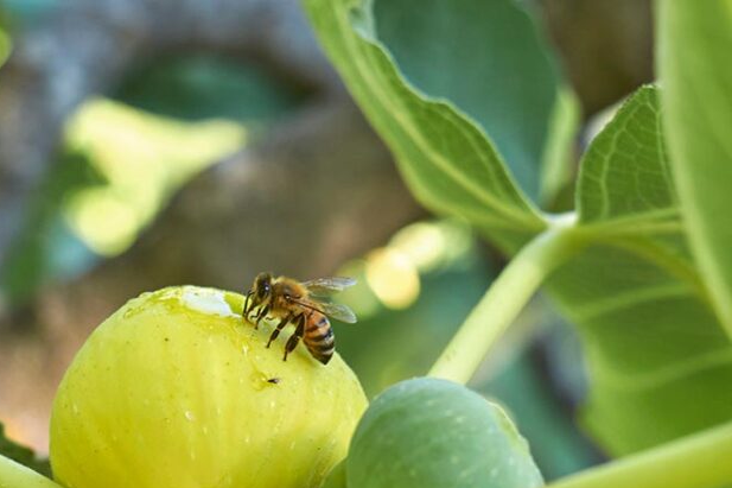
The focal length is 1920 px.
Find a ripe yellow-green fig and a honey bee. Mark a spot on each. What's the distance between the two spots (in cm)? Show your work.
Ripe yellow-green fig: at (201, 429), depth ≈ 21.6 cm
Honey bee: at (299, 310), depth ≈ 23.7 cm
Offset across the image ≈ 1.7 cm
Depth offset = 23.7 - 21.6 = 2.1 cm
Distance = √(offset across the image² + depth offset²) = √(1.7² + 2.1²) = 2.7 cm
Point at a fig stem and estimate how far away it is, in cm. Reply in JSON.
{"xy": [507, 298], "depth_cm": 24.9}
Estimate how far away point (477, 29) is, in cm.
33.9
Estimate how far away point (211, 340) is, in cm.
22.3
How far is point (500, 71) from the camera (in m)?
0.341
